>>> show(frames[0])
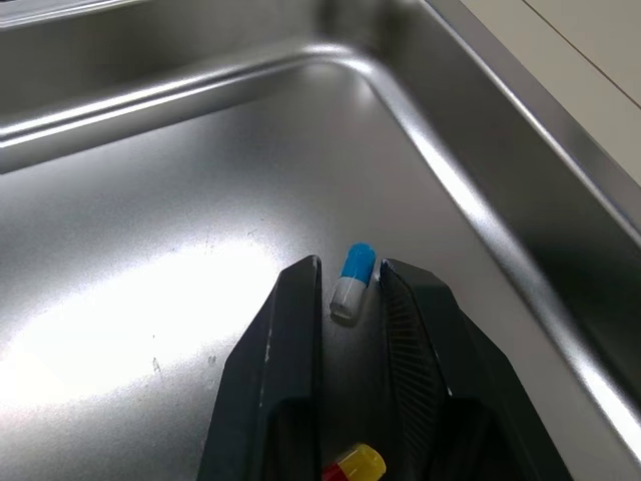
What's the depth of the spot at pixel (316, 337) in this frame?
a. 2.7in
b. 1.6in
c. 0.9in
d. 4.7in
a
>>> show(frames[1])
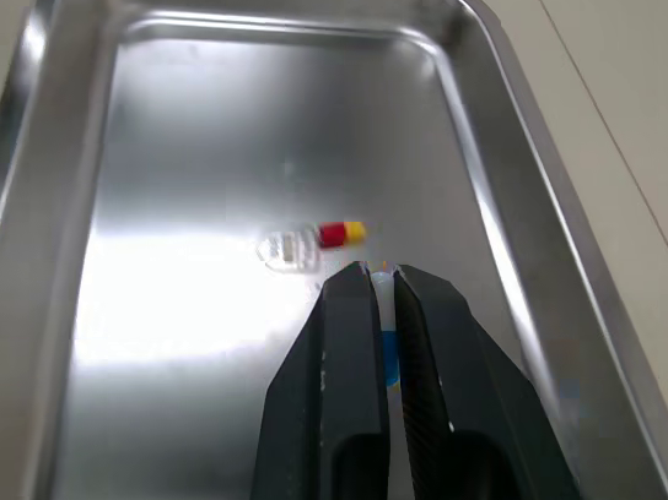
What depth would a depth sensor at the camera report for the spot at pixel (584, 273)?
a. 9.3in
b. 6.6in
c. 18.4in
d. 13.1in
b
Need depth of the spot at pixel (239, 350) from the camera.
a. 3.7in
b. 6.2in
b
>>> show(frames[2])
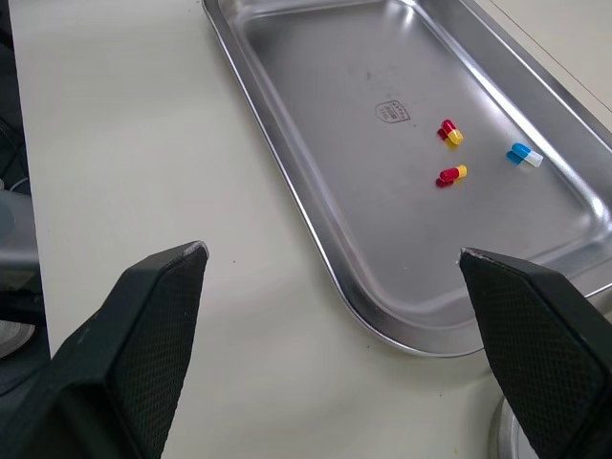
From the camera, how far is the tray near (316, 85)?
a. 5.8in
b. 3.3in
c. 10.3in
c
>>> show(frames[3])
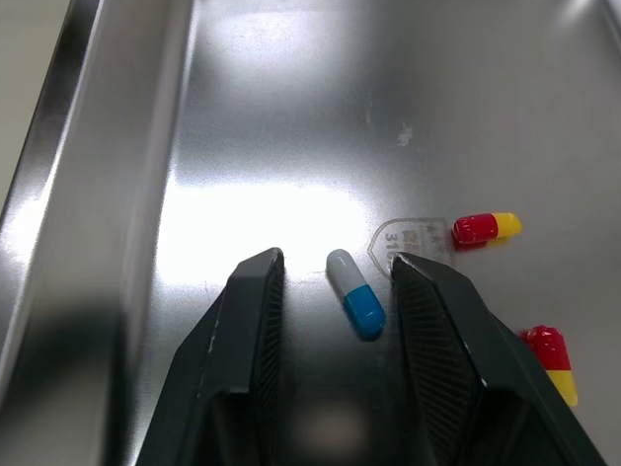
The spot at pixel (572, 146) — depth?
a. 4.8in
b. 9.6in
a
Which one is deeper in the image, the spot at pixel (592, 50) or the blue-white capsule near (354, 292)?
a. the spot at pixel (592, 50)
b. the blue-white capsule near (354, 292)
a
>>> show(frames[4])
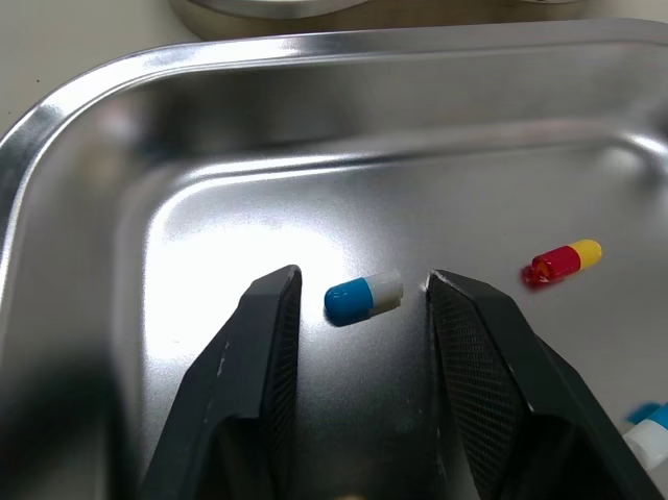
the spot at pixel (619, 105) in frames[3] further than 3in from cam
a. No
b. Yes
b
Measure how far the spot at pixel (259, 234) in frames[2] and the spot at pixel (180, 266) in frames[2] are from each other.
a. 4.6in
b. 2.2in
a
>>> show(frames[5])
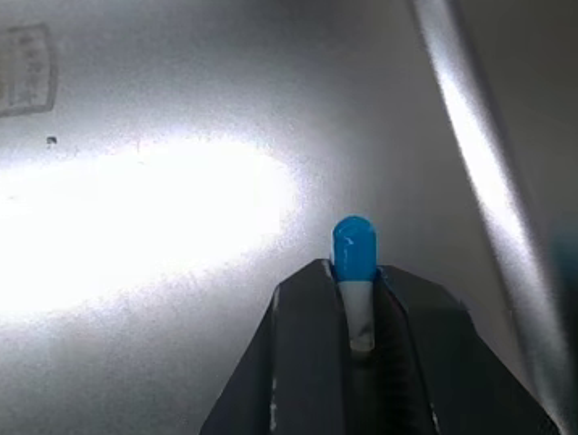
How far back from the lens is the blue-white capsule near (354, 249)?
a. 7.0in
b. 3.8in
b
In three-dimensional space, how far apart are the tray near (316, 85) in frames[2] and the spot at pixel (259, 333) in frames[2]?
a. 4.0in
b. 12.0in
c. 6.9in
c
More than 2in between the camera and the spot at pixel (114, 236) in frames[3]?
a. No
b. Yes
b
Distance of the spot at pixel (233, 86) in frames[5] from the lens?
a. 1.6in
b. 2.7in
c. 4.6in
c
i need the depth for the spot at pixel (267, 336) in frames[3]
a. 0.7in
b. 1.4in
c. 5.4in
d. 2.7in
d
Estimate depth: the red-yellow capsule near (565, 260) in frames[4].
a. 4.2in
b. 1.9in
a
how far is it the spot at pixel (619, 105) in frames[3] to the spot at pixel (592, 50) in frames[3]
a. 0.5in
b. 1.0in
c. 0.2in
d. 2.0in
b
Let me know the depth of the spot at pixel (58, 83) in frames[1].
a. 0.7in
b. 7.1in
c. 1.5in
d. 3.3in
b
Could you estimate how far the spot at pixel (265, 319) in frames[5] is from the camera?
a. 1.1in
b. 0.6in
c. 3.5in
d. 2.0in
c
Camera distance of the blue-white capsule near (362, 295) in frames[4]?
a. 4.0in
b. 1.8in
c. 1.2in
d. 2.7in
a
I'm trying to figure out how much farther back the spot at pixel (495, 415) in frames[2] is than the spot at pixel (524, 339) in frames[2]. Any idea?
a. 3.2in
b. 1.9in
a
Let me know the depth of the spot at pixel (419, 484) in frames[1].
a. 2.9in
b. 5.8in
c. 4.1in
a
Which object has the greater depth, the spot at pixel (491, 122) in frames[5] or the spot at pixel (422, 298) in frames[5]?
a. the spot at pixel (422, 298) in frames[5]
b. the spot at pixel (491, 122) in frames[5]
b
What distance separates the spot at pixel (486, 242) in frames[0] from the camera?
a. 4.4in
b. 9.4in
a
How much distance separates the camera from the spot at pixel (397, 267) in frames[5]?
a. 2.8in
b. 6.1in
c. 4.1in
c
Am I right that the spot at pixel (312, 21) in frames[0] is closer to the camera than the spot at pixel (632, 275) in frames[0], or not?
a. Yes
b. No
b
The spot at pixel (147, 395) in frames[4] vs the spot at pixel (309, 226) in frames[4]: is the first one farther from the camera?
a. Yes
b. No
b
